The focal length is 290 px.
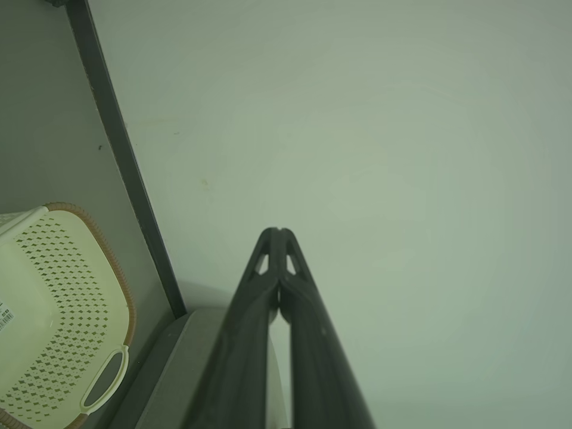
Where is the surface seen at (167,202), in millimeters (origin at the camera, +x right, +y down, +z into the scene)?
(-307, -29, 746)

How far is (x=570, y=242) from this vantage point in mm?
658

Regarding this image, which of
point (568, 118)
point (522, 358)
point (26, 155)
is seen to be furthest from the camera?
point (522, 358)

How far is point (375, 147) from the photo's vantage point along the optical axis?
629 mm

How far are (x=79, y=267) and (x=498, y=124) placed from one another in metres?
0.826

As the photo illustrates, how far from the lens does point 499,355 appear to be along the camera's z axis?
0.832 m

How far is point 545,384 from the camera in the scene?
33.78 inches

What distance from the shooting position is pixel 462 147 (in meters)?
0.605

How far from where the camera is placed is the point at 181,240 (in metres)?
0.793

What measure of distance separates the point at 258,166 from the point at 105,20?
431 millimetres

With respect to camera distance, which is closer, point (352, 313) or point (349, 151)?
point (349, 151)

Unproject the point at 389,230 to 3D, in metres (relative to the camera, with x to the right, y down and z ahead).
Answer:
(0.255, 0.041, 0.706)

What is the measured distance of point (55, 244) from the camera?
448 mm

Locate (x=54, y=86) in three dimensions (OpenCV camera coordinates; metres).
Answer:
(-0.446, -0.249, 0.538)

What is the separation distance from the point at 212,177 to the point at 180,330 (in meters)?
0.447

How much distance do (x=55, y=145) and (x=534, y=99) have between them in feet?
3.018

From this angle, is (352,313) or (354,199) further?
(352,313)

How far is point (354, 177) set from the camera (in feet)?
2.176

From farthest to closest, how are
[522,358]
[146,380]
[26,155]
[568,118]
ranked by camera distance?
[522,358] > [146,380] > [568,118] > [26,155]

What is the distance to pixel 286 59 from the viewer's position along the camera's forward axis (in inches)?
22.87

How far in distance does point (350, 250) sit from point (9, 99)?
2.454 ft

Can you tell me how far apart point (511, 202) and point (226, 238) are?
675 millimetres
